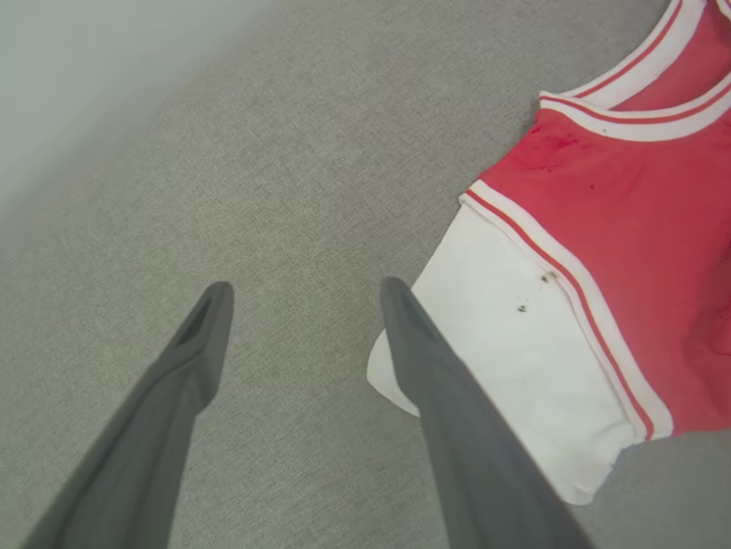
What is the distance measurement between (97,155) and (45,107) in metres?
0.14

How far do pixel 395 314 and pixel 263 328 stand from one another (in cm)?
16.7

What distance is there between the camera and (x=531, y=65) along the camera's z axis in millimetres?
263

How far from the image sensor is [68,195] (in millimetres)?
303

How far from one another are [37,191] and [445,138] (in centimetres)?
51.0

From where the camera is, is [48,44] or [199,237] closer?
[199,237]

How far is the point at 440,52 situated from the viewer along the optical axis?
0.28m

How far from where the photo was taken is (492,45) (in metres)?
0.27

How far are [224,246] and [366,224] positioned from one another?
0.10 metres

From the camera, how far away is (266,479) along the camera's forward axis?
0.22 metres

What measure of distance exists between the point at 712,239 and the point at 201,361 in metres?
0.27

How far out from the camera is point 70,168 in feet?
1.43

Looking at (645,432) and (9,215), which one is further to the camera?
(9,215)

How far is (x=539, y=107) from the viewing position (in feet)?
0.83

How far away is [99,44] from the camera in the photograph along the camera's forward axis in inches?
13.80

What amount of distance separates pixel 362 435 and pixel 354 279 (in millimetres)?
94

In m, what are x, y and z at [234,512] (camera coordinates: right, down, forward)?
(-0.079, 0.145, 0.220)

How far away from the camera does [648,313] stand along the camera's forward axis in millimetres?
222

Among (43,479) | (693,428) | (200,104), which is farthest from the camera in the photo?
(200,104)

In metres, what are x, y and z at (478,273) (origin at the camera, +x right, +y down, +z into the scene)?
(0.067, -0.001, 0.232)

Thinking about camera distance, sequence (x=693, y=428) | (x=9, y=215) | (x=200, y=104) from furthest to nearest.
1. (x=9, y=215)
2. (x=200, y=104)
3. (x=693, y=428)

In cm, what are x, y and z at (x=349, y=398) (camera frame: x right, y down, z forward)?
(-1.0, 7.4, 22.6)

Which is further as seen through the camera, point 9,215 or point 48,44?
point 9,215
